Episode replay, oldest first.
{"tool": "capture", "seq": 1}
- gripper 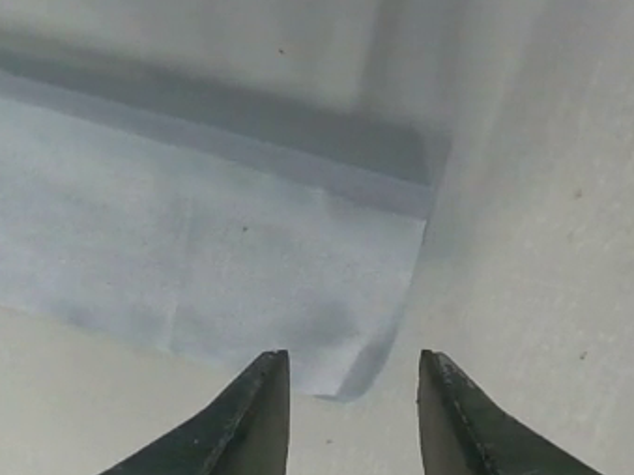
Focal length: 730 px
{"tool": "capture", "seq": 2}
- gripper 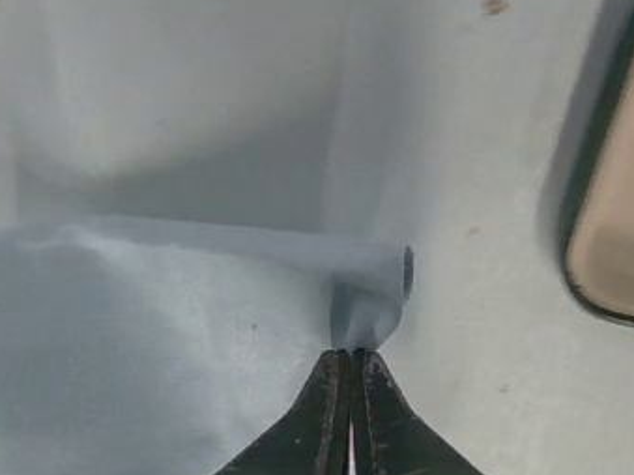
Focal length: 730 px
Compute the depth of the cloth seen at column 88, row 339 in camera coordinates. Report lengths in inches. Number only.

6.3

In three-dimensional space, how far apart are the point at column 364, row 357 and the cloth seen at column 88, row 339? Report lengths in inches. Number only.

2.5

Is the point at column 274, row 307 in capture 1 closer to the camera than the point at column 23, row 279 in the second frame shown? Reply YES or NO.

NO

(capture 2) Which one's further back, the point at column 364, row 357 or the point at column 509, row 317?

point at column 509, row 317

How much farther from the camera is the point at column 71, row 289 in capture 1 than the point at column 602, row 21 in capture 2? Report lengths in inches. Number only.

2.1

